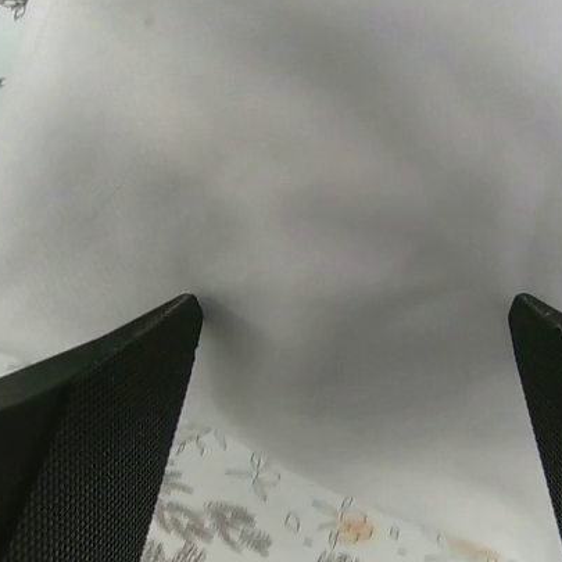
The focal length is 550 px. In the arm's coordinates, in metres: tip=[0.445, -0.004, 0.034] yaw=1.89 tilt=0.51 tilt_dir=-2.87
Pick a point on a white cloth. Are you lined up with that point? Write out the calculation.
White cloth: at (355, 121)
Where the gripper would land: (353, 293)
Error right in the image ≈ 0.000 m
Error up in the image ≈ 0.048 m
Image right, in the arm's axes = (cos(yaw), sin(yaw)) = (cos(1.89), sin(1.89)) = (-0.314, 0.949)
Image up, in the arm's axes = (-sin(yaw), cos(yaw)) = (-0.949, -0.314)
Move = error right × image right + error up × image up = 0.000 × (-0.314, 0.949) + 0.048 × (-0.949, -0.314) = (-0.046, -0.015) m
Goal = tip + move = (0.445, -0.004) + (-0.046, -0.015) = (0.399, -0.019) m
Length of the move = √((-0.046)² + (-0.015)²) = 0.048 m
Lined up (within 0.02 m)? 0.048 ≥ 0.02, so no
